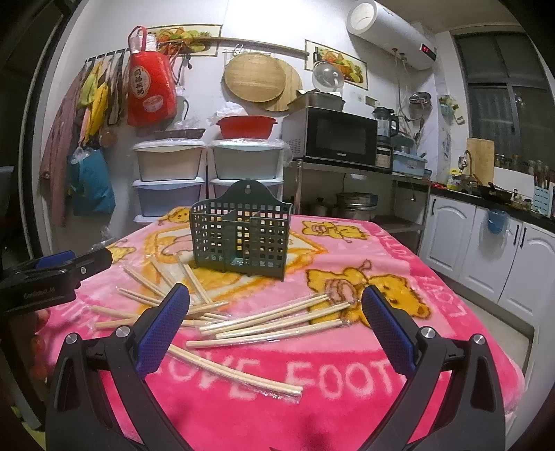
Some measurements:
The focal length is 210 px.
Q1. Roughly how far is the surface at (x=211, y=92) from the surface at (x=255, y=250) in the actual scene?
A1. roughly 1.14 meters

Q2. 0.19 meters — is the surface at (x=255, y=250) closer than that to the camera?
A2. no

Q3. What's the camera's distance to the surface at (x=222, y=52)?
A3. roughly 0.96 meters

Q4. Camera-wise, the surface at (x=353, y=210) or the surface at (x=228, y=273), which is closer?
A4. the surface at (x=228, y=273)

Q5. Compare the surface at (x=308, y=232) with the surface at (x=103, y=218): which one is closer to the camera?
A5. the surface at (x=308, y=232)

